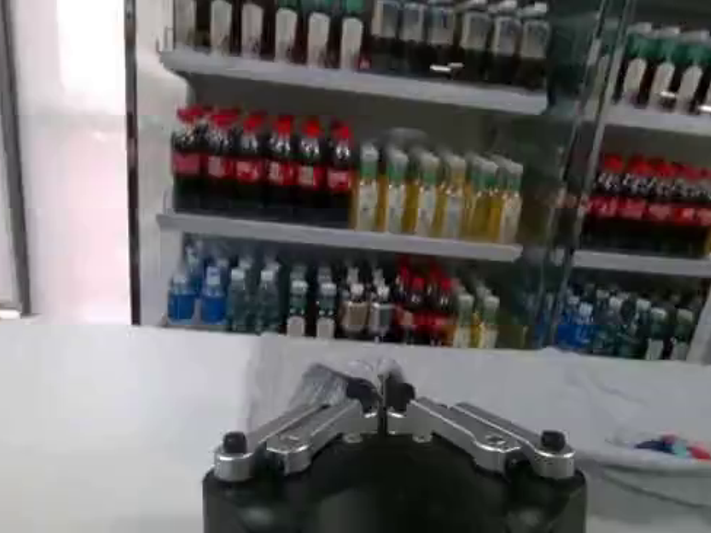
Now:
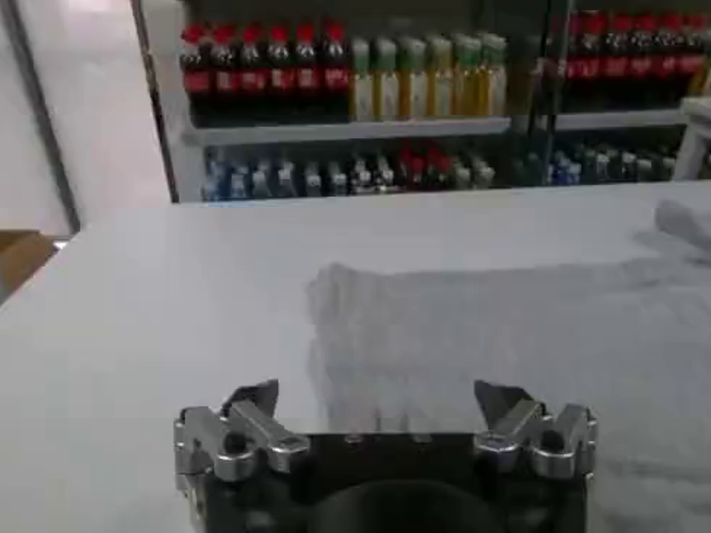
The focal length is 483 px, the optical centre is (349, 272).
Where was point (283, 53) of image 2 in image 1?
[285, 147]
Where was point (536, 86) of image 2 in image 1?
[554, 218]
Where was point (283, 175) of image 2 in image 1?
[266, 276]
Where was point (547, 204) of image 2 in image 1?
[624, 391]
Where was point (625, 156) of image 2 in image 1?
[639, 302]
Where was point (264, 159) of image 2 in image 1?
[247, 255]
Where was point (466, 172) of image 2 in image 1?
[469, 299]
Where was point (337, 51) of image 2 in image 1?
[343, 153]
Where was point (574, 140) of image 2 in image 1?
[584, 277]
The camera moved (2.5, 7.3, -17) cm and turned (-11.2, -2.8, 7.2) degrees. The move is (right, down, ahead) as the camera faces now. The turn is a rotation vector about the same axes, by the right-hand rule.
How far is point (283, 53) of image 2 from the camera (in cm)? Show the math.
Match in image 1: (285, 147)
Lens distortion: small
Corrected for the turn = (285, 147) rotated by (11.2, 2.8, -7.2) degrees = (283, 49)
Shift in y = 49 - 53 = -4 px, too small to triangulate
Estimated depth ≈ 122.0 cm
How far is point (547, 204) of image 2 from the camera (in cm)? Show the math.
Match in image 1: (624, 391)
Lens distortion: small
Corrected for the turn = (624, 391) rotated by (11.2, 2.8, -7.2) degrees = (657, 260)
Shift in x = 657 - 547 = 110 px
Pixels from centre = 657 - 349 = 308 px
Depth = (focal length * move right - pixels from centre * move ahead) / shift = (483 * 2.5 - 308 * (-17)) / 110 = (1207.5 - (-5236)) / 110 = 6443.5 / 110 = 58.6 cm
